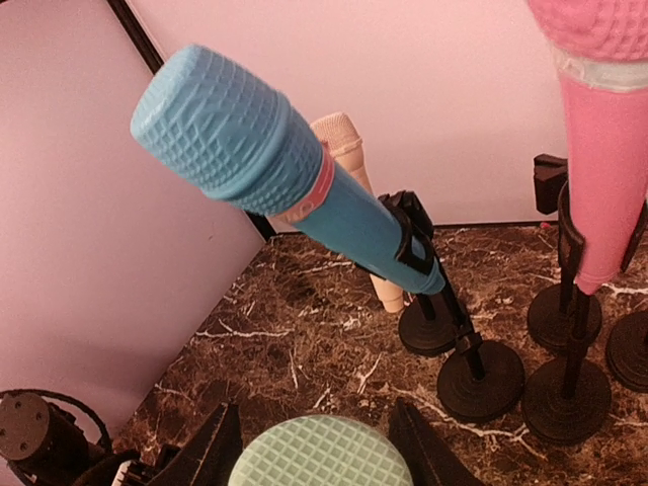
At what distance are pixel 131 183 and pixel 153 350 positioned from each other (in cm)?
39.9

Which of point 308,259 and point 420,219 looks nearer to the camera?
point 420,219

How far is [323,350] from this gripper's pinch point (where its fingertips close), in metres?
0.484

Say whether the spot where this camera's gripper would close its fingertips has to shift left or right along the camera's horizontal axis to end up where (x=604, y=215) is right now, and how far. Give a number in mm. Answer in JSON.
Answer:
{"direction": "right", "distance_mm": 104}

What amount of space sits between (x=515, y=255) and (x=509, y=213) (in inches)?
4.19

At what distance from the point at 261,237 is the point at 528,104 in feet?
2.588

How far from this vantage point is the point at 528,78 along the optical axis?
15.85 inches

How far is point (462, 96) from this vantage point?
483mm

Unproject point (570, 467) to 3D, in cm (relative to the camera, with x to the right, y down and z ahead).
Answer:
(27.0, 23.6, 24.3)

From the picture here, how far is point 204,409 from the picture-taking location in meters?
0.573

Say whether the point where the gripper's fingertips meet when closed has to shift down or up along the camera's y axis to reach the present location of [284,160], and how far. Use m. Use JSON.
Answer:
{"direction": "up", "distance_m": 0.078}

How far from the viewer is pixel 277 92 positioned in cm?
10.8

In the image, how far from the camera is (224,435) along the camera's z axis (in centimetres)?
7.6

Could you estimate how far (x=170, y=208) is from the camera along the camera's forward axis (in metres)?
0.803

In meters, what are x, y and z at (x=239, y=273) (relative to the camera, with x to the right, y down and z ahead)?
(-0.212, 0.084, 0.961)

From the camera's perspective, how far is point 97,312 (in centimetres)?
64.9

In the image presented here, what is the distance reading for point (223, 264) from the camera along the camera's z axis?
36.14 inches

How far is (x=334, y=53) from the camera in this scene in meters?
0.541

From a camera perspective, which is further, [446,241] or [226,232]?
[226,232]

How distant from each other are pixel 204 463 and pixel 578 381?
1.362ft

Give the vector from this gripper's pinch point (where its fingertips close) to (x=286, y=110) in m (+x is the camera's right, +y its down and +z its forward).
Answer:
(-0.010, -0.095, 0.012)

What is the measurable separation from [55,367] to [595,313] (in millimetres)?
958

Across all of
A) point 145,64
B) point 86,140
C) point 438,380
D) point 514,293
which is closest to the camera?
point 438,380

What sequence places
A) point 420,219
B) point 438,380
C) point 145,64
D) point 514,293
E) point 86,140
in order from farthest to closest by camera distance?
1. point 145,64
2. point 86,140
3. point 514,293
4. point 438,380
5. point 420,219

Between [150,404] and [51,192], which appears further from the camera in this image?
[150,404]

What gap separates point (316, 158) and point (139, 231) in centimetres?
74.1

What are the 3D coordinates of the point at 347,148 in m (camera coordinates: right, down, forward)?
(0.030, -0.086, 0.305)
